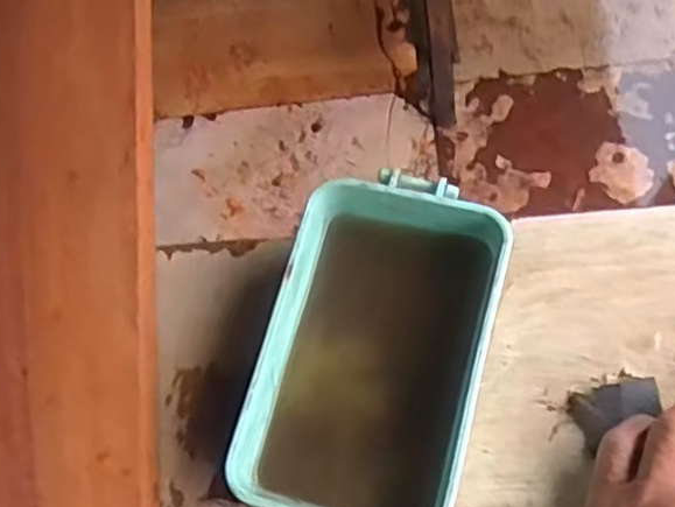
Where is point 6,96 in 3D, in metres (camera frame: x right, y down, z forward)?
(-0.213, -0.101, 0.500)

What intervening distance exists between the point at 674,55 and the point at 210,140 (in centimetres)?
90.1

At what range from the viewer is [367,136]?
58.10 inches

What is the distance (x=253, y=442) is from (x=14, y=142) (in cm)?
25.0

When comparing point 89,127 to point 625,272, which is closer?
point 625,272

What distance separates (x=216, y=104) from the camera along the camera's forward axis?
152.6 cm

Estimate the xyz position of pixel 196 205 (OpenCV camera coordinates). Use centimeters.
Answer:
(-27.0, -9.1, 146.9)

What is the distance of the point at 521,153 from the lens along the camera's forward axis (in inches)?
56.03

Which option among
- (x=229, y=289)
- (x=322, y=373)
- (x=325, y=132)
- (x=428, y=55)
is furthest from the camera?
(x=325, y=132)

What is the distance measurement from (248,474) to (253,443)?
16 mm

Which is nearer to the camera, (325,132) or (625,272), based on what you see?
(625,272)

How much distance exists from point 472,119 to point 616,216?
1.029 meters

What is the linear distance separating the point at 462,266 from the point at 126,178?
8.21 inches

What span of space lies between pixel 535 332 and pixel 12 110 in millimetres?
354

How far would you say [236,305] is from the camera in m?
0.460

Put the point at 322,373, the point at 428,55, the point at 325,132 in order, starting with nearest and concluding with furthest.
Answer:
1. the point at 322,373
2. the point at 428,55
3. the point at 325,132

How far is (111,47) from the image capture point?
19.68 inches

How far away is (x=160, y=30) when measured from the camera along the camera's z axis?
5.081 feet

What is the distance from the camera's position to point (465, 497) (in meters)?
0.405

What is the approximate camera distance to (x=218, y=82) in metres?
1.535

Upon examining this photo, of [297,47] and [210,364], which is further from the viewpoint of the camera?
[297,47]

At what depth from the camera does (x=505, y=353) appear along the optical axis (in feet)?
1.406

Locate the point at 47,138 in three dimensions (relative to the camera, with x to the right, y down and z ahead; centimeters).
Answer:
(-18.2, -7.2, 48.5)
